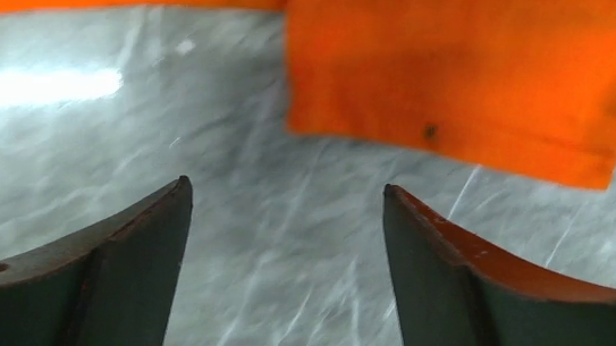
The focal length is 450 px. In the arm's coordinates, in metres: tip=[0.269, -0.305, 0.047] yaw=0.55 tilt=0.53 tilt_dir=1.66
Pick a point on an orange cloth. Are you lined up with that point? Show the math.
Orange cloth: pixel (478, 7)
Going straight down, the gripper lands at: (268, 150)
Offset right in the image ≈ 0.080 m
Offset up in the image ≈ 0.055 m
Image right, in the arm's axes = (cos(yaw), sin(yaw)) = (cos(0.55), sin(0.55)) = (0.853, 0.523)
Image up, in the arm's axes = (-sin(yaw), cos(yaw)) = (-0.523, 0.853)
Move = offset right × image right + offset up × image up = 0.080 × (0.853, 0.523) + 0.055 × (-0.523, 0.853) = (0.039, 0.089) m
New position = tip + move = (0.269, -0.305) + (0.039, 0.089) = (0.308, -0.216) m
Distance to move = √(0.039² + 0.089²) = 0.097 m
Lined up (within 0.02 m)? 0.097 ≥ 0.02, so no
